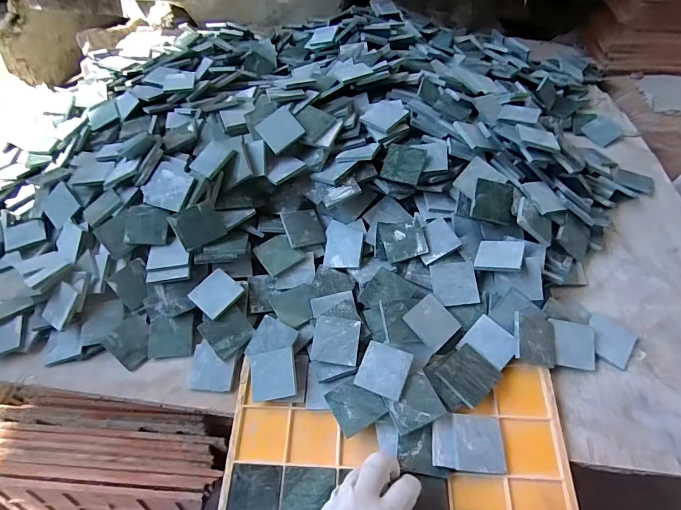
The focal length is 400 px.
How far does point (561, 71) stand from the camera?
0.765 meters

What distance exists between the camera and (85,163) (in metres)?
0.562

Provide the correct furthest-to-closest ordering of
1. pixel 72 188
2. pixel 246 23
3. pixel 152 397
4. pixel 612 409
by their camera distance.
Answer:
1. pixel 246 23
2. pixel 72 188
3. pixel 152 397
4. pixel 612 409

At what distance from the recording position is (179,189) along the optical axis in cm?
49.3

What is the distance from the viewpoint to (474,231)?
0.497 meters

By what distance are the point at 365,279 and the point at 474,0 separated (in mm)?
854

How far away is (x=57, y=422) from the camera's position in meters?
0.544

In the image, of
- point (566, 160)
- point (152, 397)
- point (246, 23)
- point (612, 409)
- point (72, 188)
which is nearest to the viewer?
point (612, 409)

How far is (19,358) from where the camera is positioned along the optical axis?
468 millimetres

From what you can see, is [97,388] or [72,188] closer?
[97,388]

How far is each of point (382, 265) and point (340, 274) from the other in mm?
53

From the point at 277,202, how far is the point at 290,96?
5.83 inches

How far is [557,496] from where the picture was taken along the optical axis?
358 millimetres

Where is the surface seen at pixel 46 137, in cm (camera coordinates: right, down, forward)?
(-49.4, -19.8, 66.9)

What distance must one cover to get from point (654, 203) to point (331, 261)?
1.575ft

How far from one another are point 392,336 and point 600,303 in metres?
0.266

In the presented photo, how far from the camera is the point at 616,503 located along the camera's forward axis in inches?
29.76

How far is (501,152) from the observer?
50.8cm

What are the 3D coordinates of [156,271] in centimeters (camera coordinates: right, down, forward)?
(-21.7, 2.0, 47.0)

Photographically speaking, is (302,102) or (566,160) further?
(302,102)

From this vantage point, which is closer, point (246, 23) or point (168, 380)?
point (168, 380)

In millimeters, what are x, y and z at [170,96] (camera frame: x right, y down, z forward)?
(-278, -259, 651)

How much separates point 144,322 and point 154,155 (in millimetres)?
217
